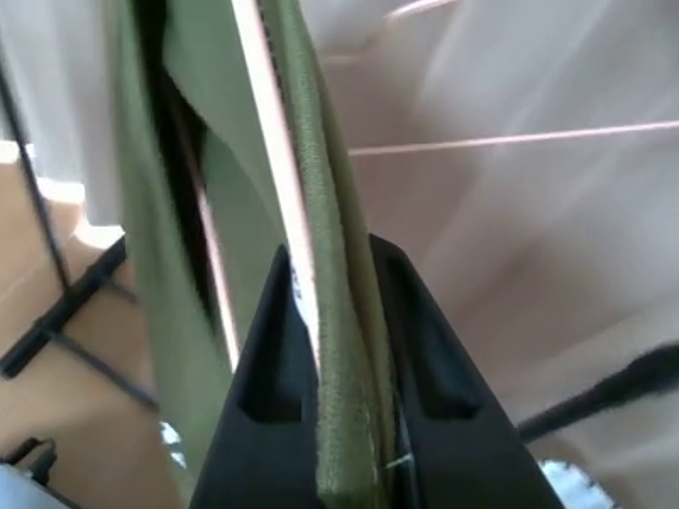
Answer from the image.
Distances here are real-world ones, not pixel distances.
Q1. Quick check: how far is pixel <593, 183> from pixel <339, 27>?
A1. 31.8 cm

Q2. what depth is pixel <68, 403> at
A2. 104.4 cm

Q3. From this vantage point, how far off is pixel <678, 171>?
A3. 56.2 cm

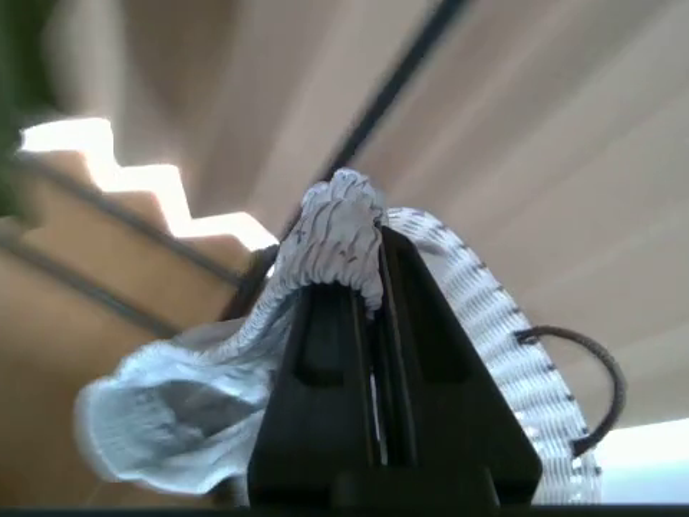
Q4. Quick check: how far is pixel <251, 240> from pixel <119, 134>?
A4. 32.1 cm

Q5. what depth is pixel <557, 111> at
A5. 60.9 cm

Q6. From this vantage point, how far off is pixel <251, 240>?
A6. 97.3 cm

